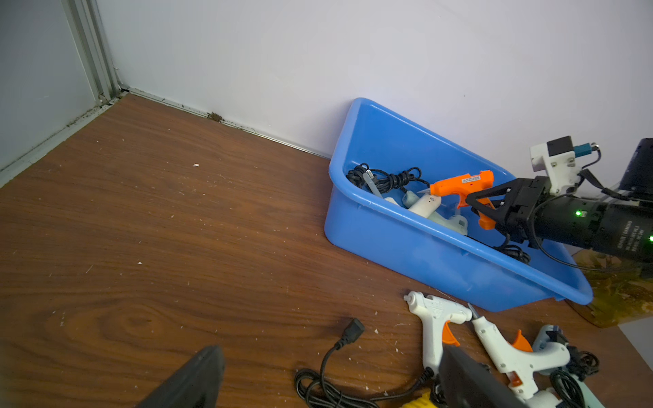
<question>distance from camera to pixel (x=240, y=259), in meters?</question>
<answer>0.301 meters</answer>
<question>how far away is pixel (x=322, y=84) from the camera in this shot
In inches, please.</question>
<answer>17.7 inches</answer>
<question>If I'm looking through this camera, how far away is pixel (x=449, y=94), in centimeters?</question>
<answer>45.5 centimeters</answer>
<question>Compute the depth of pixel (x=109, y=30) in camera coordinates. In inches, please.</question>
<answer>16.0 inches</answer>
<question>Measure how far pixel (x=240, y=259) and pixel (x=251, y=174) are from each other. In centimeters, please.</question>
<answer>16.5 centimeters</answer>
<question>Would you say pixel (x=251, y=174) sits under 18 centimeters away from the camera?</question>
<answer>nope</answer>
